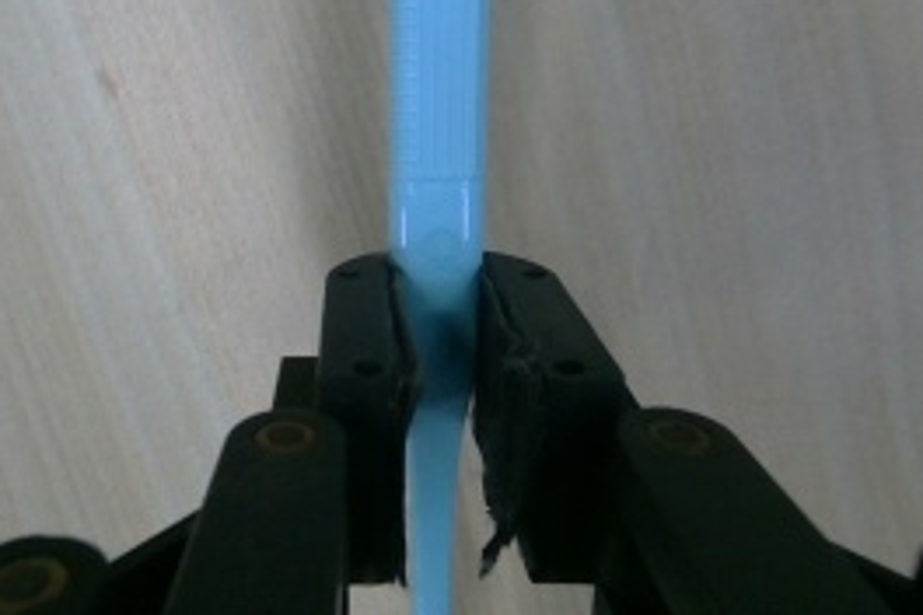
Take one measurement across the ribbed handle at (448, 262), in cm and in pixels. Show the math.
Real size ≈ 1.1 cm
Endpoints: (393, 262), (480, 262)
Apparent size = 480 - 393 = 87 px
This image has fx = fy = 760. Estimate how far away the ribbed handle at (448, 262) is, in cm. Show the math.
Depth = focal length · real size / apparent size = 760 · 1.1 / 87 = 9.6 cm
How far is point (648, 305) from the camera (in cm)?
13.2
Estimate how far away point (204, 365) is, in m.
0.14
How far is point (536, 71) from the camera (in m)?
0.12
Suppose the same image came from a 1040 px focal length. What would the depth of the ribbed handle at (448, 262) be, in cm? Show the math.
Depth = focal length · real size / apparent size = 1040 · 1.1 / 87 = 13.1 cm
